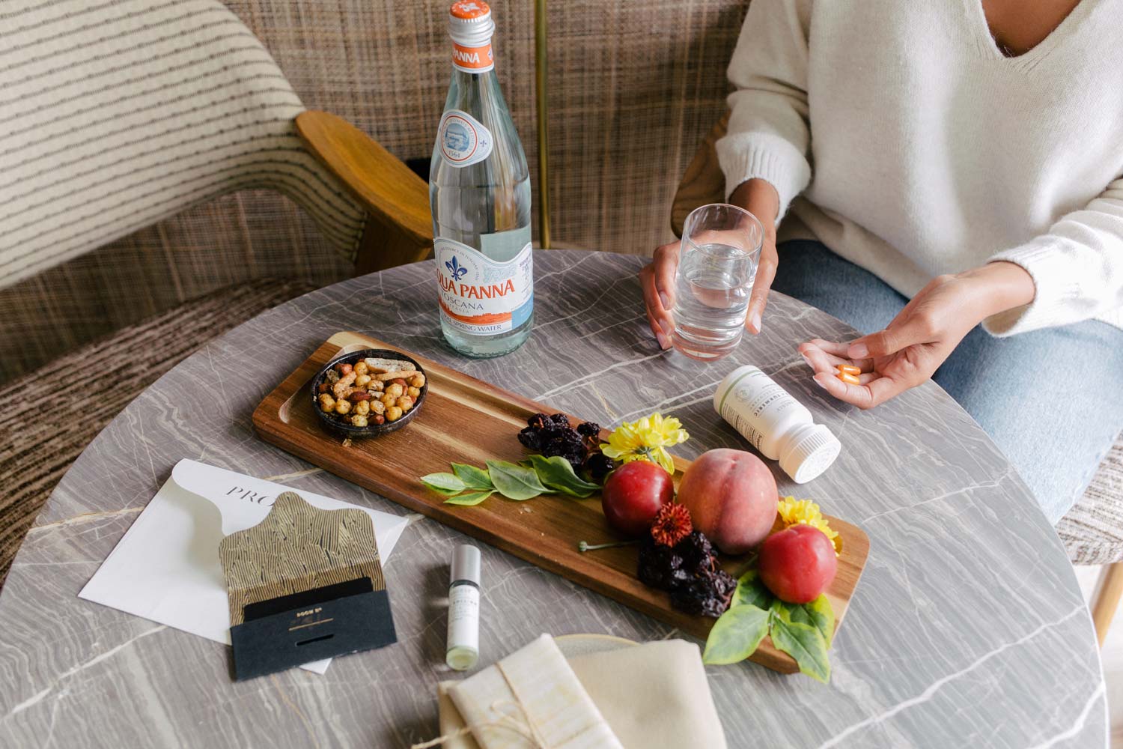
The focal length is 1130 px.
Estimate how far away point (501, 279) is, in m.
0.773
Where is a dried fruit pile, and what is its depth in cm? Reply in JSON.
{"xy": [684, 565], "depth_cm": 64.8}
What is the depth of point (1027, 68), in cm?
88.7
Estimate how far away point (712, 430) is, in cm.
77.2
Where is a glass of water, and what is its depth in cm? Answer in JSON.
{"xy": [714, 280], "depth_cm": 84.4}
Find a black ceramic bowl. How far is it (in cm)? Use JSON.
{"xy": [370, 428], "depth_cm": 73.6}
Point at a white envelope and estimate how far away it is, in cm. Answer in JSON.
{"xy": [191, 542], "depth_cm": 68.8}
